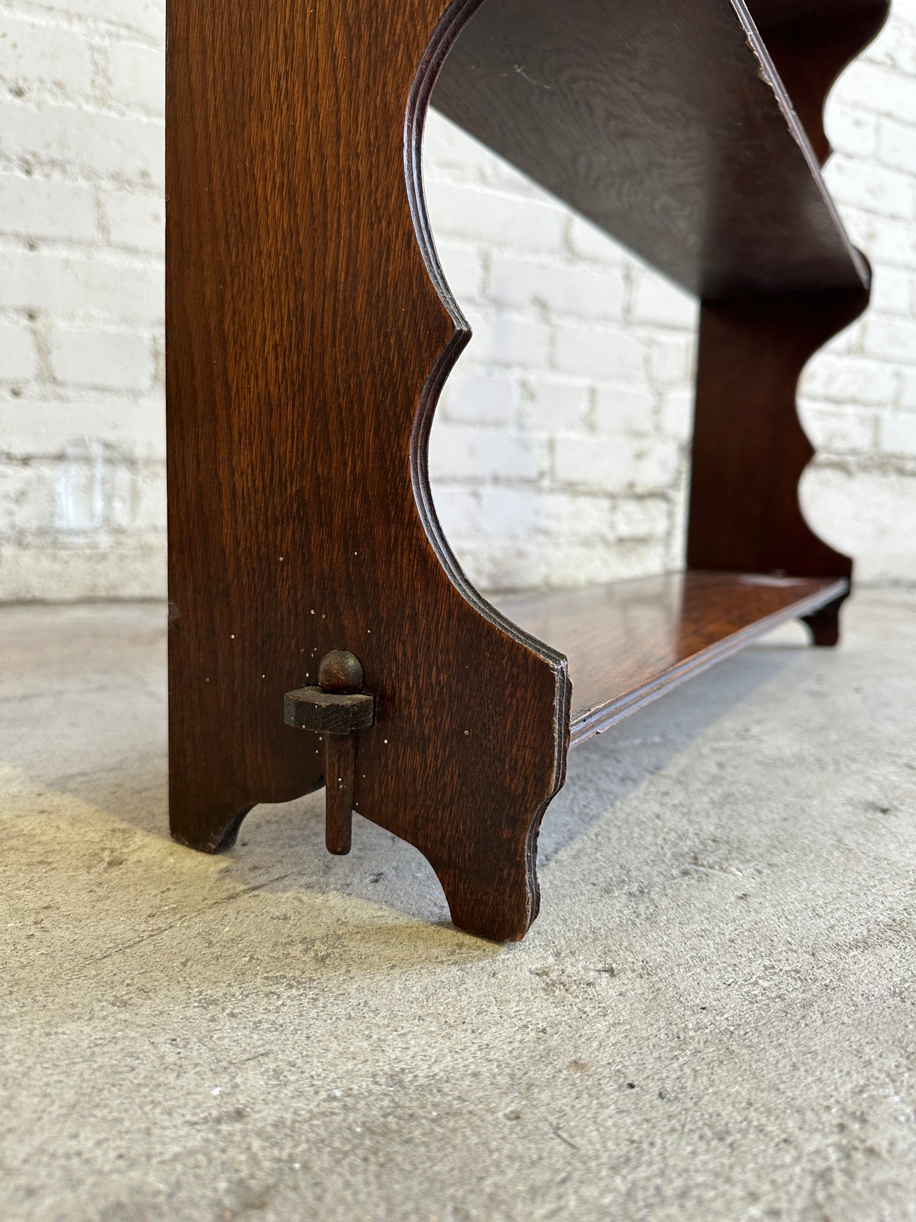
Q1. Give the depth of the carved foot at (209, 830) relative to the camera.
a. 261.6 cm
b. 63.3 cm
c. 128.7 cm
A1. b.

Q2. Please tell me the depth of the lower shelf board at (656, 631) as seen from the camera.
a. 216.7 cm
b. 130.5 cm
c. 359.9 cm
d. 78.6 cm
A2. d.

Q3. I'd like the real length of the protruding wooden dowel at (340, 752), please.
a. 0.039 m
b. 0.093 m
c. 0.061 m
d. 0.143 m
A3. b.

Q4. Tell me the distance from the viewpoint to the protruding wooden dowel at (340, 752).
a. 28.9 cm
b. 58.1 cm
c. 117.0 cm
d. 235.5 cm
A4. b.

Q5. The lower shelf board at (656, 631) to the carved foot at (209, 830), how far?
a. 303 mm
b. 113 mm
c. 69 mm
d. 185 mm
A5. a.

